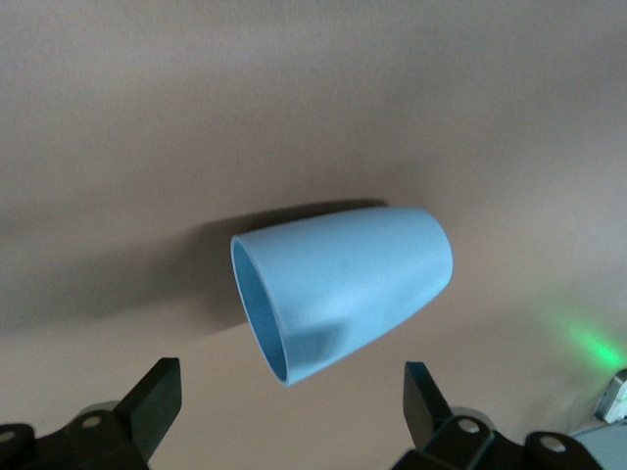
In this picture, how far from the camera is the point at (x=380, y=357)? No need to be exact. 0.33 m
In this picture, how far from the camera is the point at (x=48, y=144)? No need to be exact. 0.15 m
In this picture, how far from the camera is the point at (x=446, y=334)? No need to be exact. 0.35 m
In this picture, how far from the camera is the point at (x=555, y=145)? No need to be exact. 0.27 m
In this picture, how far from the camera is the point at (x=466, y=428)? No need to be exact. 0.10 m
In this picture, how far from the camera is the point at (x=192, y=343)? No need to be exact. 0.24 m
